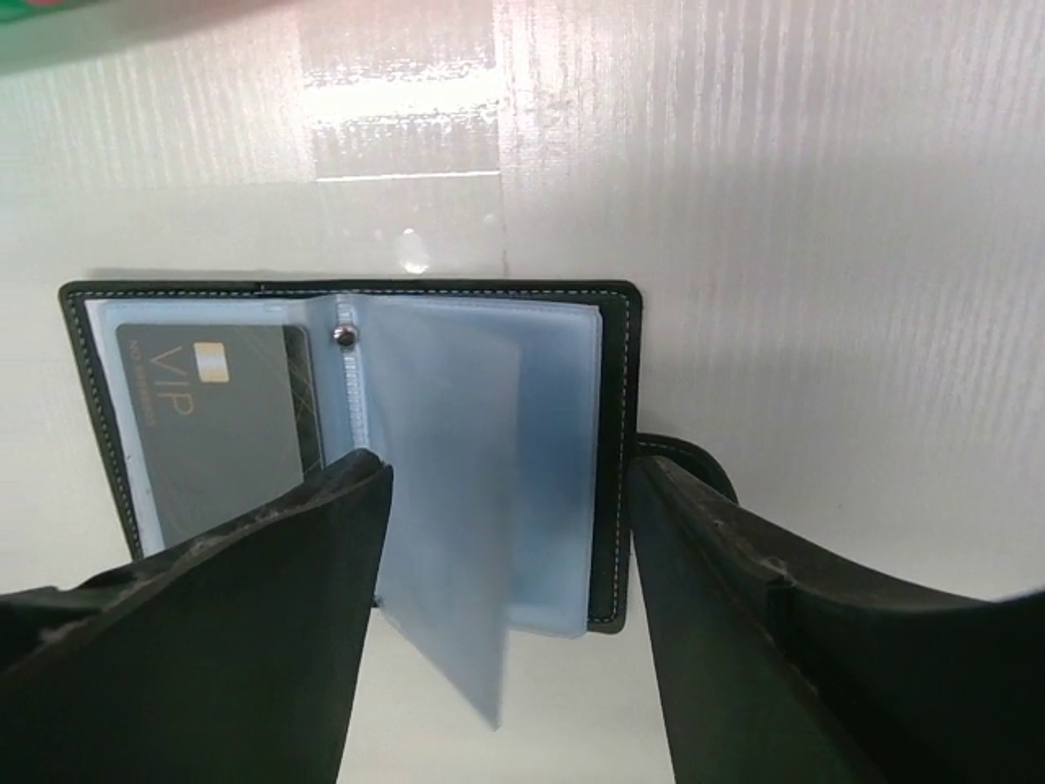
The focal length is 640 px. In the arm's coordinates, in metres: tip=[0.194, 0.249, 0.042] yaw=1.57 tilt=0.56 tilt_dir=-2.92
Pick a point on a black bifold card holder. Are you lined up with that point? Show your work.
Black bifold card holder: pixel (492, 391)
Where the gripper would land: (520, 432)
Gap right in the picture ≈ -0.007 m
Gap up in the picture ≈ 0.011 m
Picture right, in the arm's axes = (cos(yaw), sin(yaw)) = (cos(1.57), sin(1.57)) = (0.001, 1.000)
Picture up, in the arm's axes = (-sin(yaw), cos(yaw)) = (-1.000, 0.001)
Move = gap right × picture right + gap up × picture up = -0.007 × (0.001, 1.000) + 0.011 × (-1.000, 0.001) = (-0.011, -0.007) m
New position = tip + move = (0.194, 0.249) + (-0.011, -0.007) = (0.183, 0.242) m
Distance to move = √((-0.011)² + (-0.007)²) = 0.013 m
Lined up (within 0.02 m)? 0.013 < 0.02, so yes
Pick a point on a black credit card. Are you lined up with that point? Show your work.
Black credit card: pixel (222, 396)
Where the gripper would land: (520, 432)
Gap right in the picture ≈ -0.082 m
Gap up in the picture ≈ 0.006 m
Picture right, in the arm's axes = (cos(yaw), sin(yaw)) = (cos(1.57), sin(1.57)) = (0.001, 1.000)
Picture up, in the arm's axes = (-sin(yaw), cos(yaw)) = (-1.000, 0.001)
Move = gap right × picture right + gap up × picture up = -0.082 × (0.001, 1.000) + 0.006 × (-1.000, 0.001) = (-0.006, -0.082) m
New position = tip + move = (0.194, 0.249) + (-0.006, -0.082) = (0.188, 0.167) m
Distance to move = √((-0.006)² + (-0.082)²) = 0.082 m
Lined up (within 0.02 m)? 0.082 ≥ 0.02, so no
